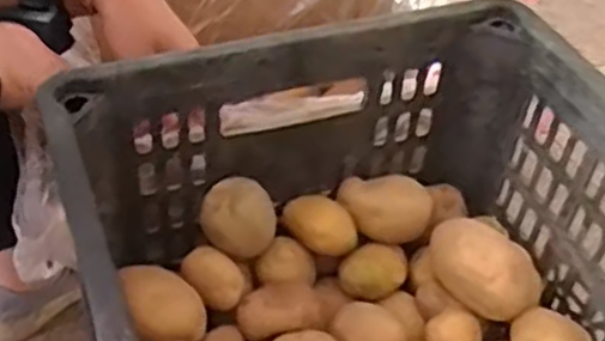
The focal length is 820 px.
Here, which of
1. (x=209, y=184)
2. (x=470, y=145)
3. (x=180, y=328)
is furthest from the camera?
(x=470, y=145)

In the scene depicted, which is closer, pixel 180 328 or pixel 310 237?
pixel 180 328

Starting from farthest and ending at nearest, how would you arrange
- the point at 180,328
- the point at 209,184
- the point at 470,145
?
the point at 470,145, the point at 209,184, the point at 180,328

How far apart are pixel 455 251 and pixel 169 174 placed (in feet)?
0.668

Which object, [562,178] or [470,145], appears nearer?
[562,178]

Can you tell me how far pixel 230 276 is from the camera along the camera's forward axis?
1.842ft

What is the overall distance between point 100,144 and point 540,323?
310 millimetres

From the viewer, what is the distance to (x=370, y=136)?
24.65 inches

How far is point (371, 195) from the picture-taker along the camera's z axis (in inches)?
23.92

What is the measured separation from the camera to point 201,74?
533mm

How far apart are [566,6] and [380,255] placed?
1.255 m

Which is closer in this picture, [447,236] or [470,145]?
[447,236]

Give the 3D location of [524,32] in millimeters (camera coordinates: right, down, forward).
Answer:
(152, -95, 576)

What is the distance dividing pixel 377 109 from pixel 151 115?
17.4cm

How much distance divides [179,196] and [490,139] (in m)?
0.242

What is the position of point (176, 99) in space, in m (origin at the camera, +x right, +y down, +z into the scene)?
(-0.083, -0.047, 0.535)

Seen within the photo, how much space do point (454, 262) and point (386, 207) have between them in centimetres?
7.0

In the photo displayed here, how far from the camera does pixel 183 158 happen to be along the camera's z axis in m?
0.571

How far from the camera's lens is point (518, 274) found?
55.7cm

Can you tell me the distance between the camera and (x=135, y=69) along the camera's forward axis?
505mm

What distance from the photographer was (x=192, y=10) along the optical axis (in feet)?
2.931

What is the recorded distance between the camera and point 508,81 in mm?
604

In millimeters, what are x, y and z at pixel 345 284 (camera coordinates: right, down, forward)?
(31, 83, 601)
